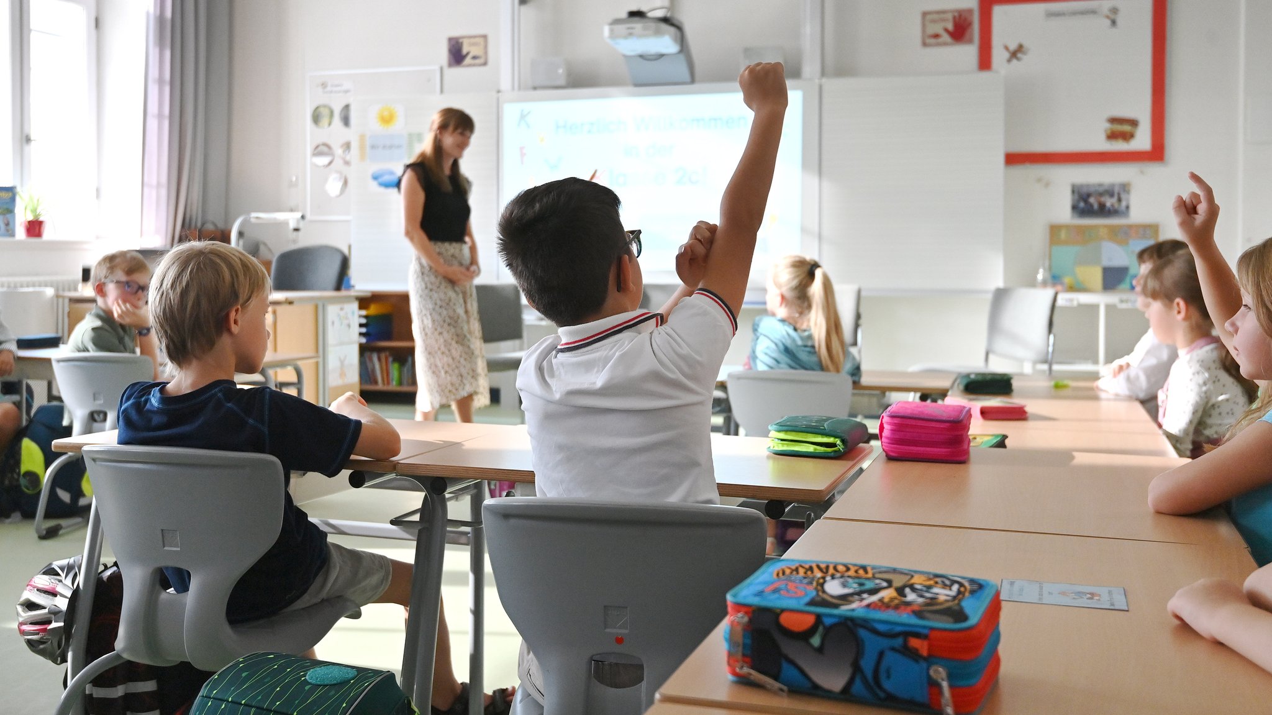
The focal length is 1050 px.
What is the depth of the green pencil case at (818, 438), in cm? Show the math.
Endpoints: (769, 434), (868, 438)
Actual span ~ 18.8 cm
Span in pixels = sqrt((868 - 769)**2 + (438 - 434)**2) = 99 px
Depth = focal length * actual span / span in pixels = 1050 * 18.8 / 99 = 199.4 cm
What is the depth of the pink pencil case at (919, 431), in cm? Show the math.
Endpoints: (878, 429), (968, 434)
Actual span ~ 16.2 cm
Span in pixels = sqrt((968 - 878)**2 + (434 - 429)**2) = 90 px
Depth = focal length * actual span / span in pixels = 1050 * 16.2 / 90 = 189.0 cm
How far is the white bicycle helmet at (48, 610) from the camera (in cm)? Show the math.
Endpoints: (73, 556), (57, 664)
Actual span ~ 20.7 cm
Span in pixels = sqrt((73 - 57)**2 + (664 - 556)**2) = 109 px
Depth = focal length * actual span / span in pixels = 1050 * 20.7 / 109 = 199.4 cm
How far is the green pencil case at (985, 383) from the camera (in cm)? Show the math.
Endpoints: (951, 385), (1012, 385)
Actual span ~ 17.8 cm
Span in pixels = 1012 - 951 = 61 px
Depth = focal length * actual span / span in pixels = 1050 * 17.8 / 61 = 306.4 cm
